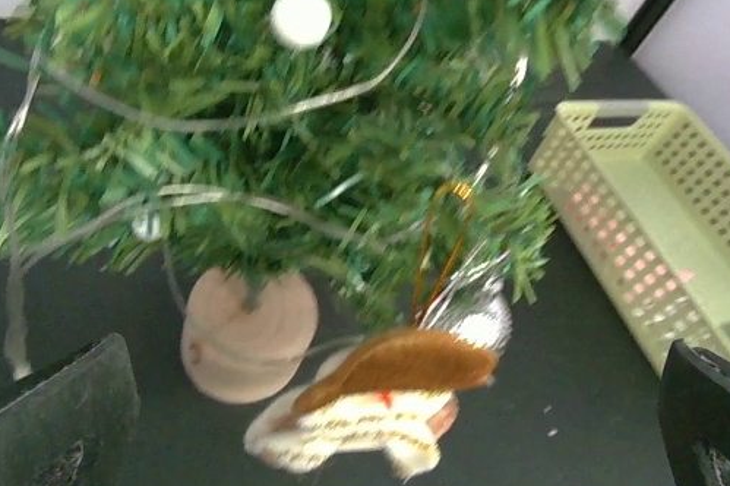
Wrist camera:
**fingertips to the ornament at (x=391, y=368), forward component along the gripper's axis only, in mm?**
50 mm.

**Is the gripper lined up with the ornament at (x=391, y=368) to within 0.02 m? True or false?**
False.

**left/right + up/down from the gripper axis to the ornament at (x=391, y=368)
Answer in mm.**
3 mm to the left, 46 mm down.

